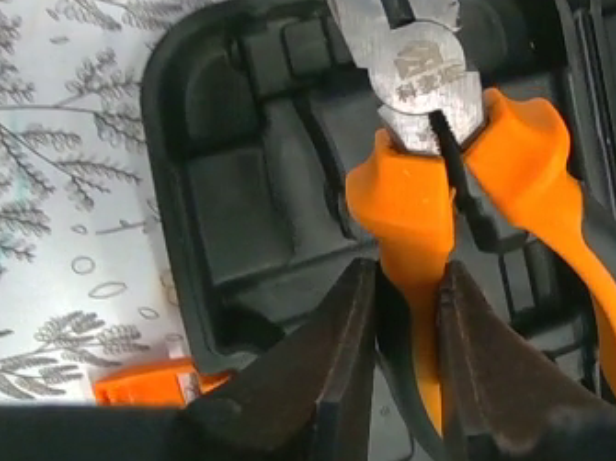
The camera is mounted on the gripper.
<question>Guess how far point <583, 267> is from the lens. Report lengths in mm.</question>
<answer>128 millimeters</answer>
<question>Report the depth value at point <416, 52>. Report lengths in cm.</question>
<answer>11.2 centimeters</answer>
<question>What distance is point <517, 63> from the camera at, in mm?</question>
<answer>241 millimeters</answer>
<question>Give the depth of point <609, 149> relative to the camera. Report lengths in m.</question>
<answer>0.242 meters</answer>
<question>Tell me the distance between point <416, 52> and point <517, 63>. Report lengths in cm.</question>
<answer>14.4 centimeters</answer>
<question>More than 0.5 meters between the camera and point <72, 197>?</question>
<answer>nope</answer>
